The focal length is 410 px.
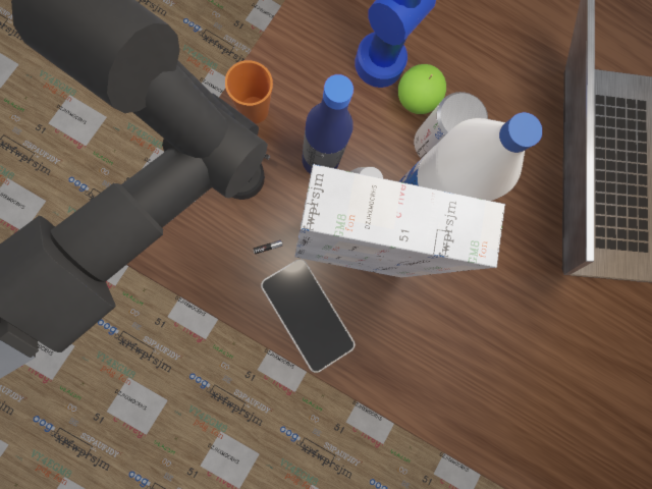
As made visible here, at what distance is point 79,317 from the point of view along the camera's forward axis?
0.823ft

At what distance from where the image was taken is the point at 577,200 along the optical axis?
0.536 m

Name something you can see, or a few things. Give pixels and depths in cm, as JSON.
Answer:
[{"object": "box", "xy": [395, 226], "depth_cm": 34.3}, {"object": "phone", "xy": [308, 315], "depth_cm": 61.2}, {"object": "cup", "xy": [250, 89], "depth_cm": 62.5}, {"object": "laptop", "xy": [611, 165], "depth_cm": 68.1}]

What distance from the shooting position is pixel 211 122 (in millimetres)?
274

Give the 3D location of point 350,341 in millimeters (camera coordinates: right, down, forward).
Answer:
(38, 146, 614)

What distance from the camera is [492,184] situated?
0.401m

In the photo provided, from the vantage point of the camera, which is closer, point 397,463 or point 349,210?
point 349,210

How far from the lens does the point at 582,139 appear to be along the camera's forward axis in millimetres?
507

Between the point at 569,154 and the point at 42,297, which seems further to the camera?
the point at 569,154

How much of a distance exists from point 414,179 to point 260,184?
22.9 cm

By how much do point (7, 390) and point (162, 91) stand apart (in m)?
1.609

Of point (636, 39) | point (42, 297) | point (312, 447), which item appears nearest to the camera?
point (42, 297)

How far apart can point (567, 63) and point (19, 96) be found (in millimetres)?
1734

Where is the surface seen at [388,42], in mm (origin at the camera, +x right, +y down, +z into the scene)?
(86, -276, 557)

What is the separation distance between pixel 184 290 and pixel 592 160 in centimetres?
56.0

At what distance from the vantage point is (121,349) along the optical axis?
4.665ft

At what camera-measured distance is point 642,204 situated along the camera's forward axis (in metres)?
0.679

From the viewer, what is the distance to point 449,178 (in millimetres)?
417
